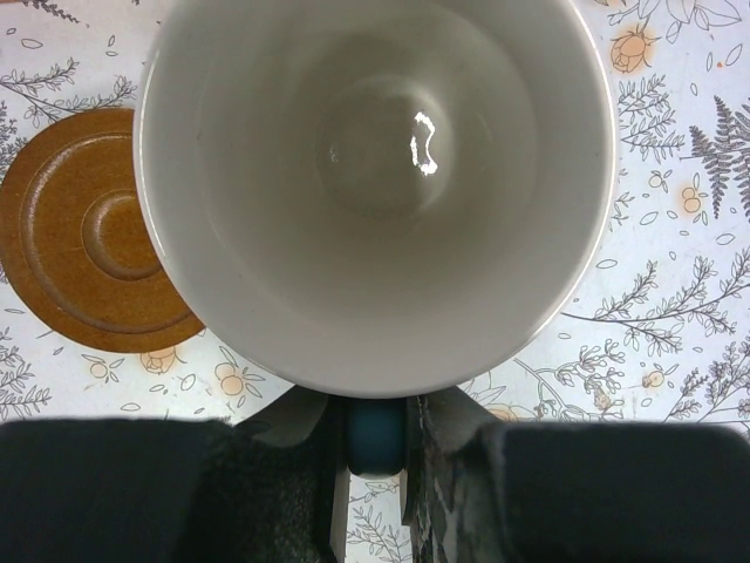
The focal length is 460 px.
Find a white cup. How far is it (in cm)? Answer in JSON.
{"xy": [376, 178], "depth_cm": 15.3}
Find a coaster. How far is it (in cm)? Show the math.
Pixel: (79, 258)
Endpoints: (48, 128), (120, 350)
Span in pixels = √((120 - 48)² + (350 - 128)²) = 233 px
Real span ≈ 10.1 cm
Distance = focal length × real span / span in pixels = 460 × 10.1 / 233 = 19.9 cm
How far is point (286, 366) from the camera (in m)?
0.087
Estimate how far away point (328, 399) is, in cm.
9.2
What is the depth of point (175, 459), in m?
0.032
